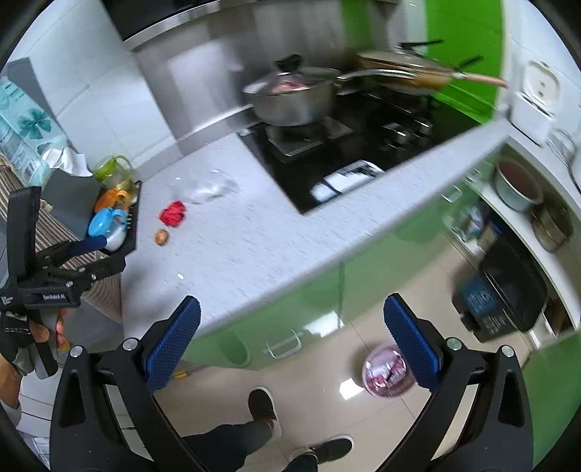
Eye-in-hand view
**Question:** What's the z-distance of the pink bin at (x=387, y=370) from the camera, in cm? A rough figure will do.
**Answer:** 72 cm

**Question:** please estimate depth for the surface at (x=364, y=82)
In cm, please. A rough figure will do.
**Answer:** 68 cm

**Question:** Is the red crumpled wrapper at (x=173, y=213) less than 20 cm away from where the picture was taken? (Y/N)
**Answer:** N

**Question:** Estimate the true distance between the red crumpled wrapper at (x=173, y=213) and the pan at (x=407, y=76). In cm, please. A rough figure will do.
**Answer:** 59 cm

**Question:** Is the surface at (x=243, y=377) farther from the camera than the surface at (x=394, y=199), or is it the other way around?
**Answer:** the surface at (x=243, y=377)

